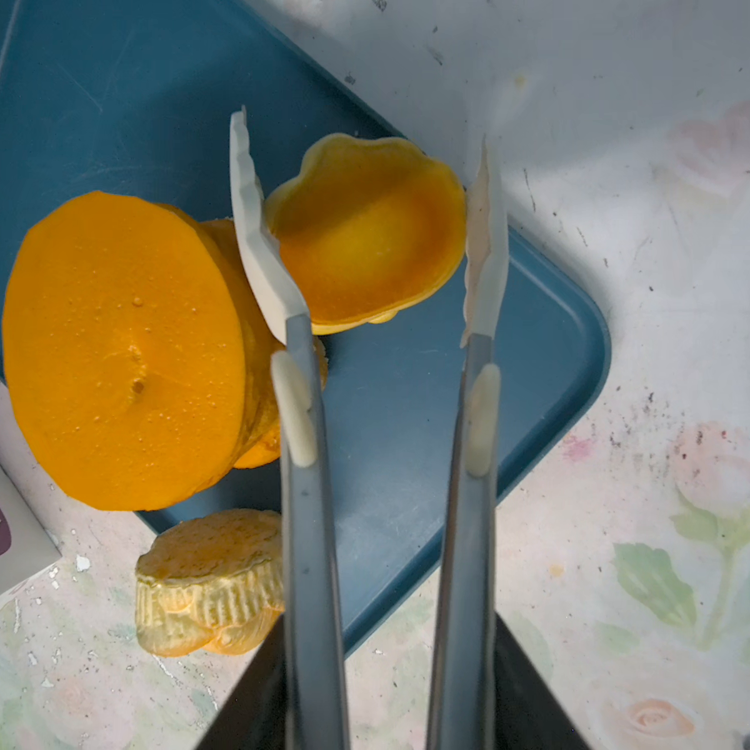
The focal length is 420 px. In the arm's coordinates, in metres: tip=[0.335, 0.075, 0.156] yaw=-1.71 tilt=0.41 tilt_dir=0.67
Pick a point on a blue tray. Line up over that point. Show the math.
Blue tray: at (104, 92)
Going straight down, the gripper lands at: (378, 635)
Gap right in the picture ≈ -0.201 m
Gap up in the picture ≈ 0.178 m
Picture right, in the arm's axes = (cos(yaw), sin(yaw)) = (cos(-1.71), sin(-1.71)) = (-0.139, -0.990)
Picture up, in the arm's axes = (-sin(yaw), cos(yaw)) = (0.990, -0.139)
Move = gap right × picture right + gap up × picture up = -0.201 × (-0.139, -0.990) + 0.178 × (0.990, -0.139) = (0.204, 0.174) m
Target = tip + move = (0.335, 0.075) + (0.204, 0.174) = (0.539, 0.249) m
Length of the move = √(0.204² + 0.174²) = 0.268 m
Lined up before the move (within 0.02 m)? 0.268 ≥ 0.02, so no
